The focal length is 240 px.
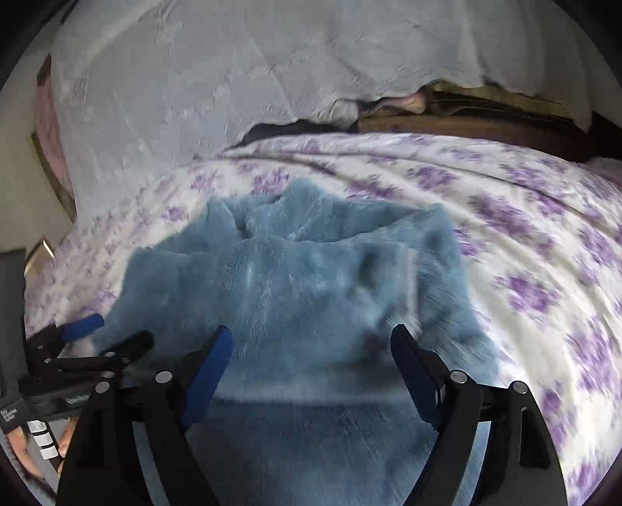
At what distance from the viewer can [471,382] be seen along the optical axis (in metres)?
0.064

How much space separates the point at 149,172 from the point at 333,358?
847mm

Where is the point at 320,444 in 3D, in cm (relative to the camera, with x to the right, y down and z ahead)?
(0.4, 8.7, 9.4)

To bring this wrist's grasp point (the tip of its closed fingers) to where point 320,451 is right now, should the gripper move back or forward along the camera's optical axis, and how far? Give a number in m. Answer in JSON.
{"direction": "back", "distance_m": 0.038}

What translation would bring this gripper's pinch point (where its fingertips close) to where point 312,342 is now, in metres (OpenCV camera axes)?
(-0.001, 0.008, 0.006)

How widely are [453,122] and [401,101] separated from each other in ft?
0.413

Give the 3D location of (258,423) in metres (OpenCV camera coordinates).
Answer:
(-0.029, 0.085, 0.107)

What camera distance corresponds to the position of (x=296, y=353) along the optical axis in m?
0.133

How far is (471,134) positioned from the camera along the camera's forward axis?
39.4cm

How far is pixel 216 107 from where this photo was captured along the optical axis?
49.7 centimetres

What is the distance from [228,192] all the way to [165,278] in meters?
0.211

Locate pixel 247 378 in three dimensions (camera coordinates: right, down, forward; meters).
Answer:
(-0.039, 0.067, 0.127)

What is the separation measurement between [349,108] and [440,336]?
0.533 m

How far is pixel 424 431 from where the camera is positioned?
0.285 ft

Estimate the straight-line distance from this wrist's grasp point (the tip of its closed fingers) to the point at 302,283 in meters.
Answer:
0.042

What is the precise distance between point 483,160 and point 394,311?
242 millimetres

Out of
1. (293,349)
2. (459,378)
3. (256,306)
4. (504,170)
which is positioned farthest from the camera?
(504,170)

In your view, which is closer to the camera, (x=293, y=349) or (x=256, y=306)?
(x=293, y=349)

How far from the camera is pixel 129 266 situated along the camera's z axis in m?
0.241

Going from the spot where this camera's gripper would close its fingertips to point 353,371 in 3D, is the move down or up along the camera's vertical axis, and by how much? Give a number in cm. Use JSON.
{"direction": "down", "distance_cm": 1.9}

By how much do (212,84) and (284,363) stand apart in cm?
65.8

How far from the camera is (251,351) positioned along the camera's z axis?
13.8 cm

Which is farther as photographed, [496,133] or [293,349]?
[496,133]

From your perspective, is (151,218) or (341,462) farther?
(151,218)

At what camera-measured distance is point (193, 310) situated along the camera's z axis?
16.5 centimetres

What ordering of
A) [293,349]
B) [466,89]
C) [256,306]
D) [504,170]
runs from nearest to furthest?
[293,349], [256,306], [504,170], [466,89]

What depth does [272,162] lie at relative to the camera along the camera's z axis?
37.9cm
